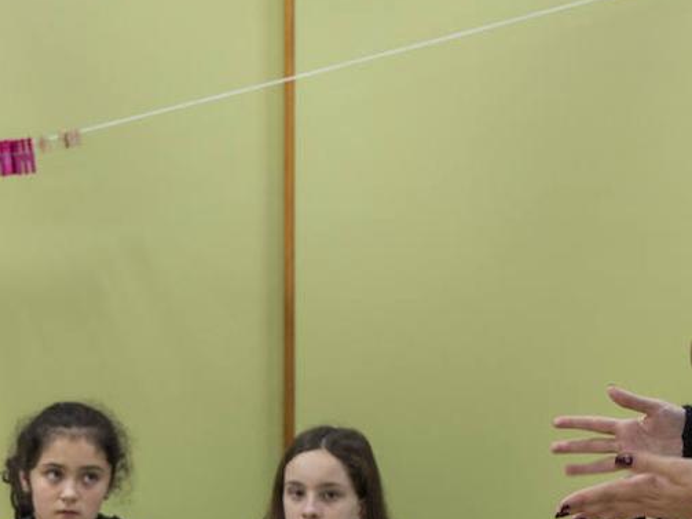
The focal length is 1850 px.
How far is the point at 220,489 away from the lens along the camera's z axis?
4.22 meters

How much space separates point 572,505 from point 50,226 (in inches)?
110

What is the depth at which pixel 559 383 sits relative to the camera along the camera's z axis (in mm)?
4252

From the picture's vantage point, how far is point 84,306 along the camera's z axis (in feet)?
13.8

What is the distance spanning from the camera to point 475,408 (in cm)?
424

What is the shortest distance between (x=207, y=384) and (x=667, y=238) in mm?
1097

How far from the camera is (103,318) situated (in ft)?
13.8

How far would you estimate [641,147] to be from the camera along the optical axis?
4281 millimetres

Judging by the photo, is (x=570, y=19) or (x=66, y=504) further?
(x=570, y=19)

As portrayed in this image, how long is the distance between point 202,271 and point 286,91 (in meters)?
0.45

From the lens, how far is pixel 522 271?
4.25m

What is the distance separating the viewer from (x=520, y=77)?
14.0 feet

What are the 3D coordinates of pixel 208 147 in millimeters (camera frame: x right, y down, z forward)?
(-315, -255, 4248)

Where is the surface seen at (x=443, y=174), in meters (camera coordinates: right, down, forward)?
(0.22, -0.19, 4.25)

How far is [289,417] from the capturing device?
13.8 feet

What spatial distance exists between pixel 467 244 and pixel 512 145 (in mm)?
246

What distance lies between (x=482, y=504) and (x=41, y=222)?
3.91 feet

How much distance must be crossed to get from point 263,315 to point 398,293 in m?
0.31

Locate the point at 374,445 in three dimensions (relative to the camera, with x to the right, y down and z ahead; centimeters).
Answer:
(7, 42, 421)

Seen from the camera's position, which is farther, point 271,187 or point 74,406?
point 271,187

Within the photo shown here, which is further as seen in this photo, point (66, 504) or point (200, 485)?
point (200, 485)
